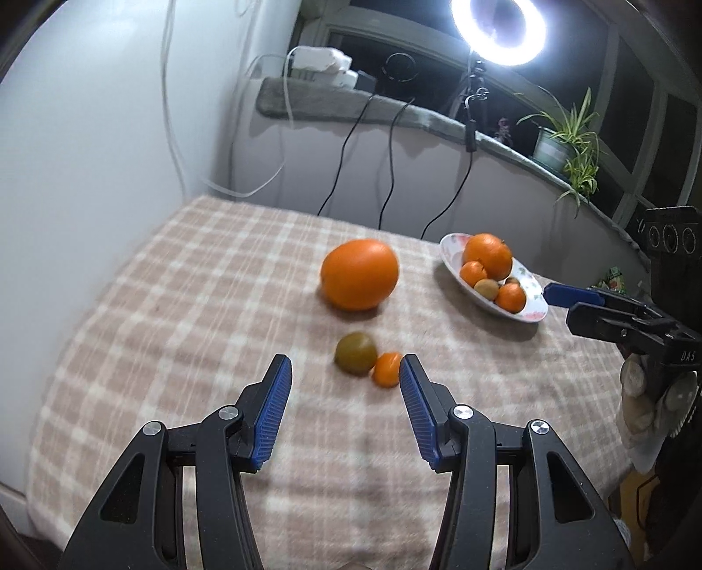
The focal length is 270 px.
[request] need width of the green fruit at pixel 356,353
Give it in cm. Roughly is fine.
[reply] 3cm
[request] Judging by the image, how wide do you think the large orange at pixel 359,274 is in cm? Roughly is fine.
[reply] 7cm
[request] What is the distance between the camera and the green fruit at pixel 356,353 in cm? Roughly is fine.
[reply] 19cm
